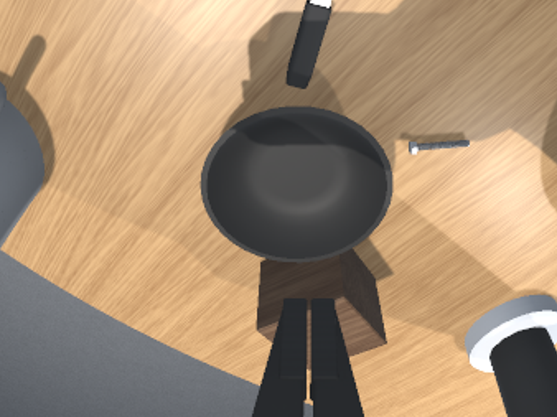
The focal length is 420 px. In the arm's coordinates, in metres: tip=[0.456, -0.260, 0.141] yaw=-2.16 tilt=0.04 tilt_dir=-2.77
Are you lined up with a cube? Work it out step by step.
Cube: at (325, 282)
Spot straight below the gripper: (302, 130)
Error right in the image: about 0.011 m
Error up in the image: about -0.069 m
Image right, in the arm's axes = (cos(yaw), sin(yaw)) = (cos(-2.16), sin(-2.16)) = (-0.556, -0.831)
Image up, in the arm's axes = (-sin(yaw), cos(yaw)) = (0.831, -0.556)
Move = error right * image right + error up * image up = 0.011 * (-0.556, -0.831) + (-0.069) * (0.831, -0.556) = (-0.063, 0.029) m
Goal = tip + move = (0.456, -0.260) + (-0.063, 0.029) = (0.393, -0.231) m
Distance to move = sqrt((-0.063)^2 + 0.029^2) = 0.069 m
Lined up (within 0.02 m)? 0.069 >= 0.02, so no
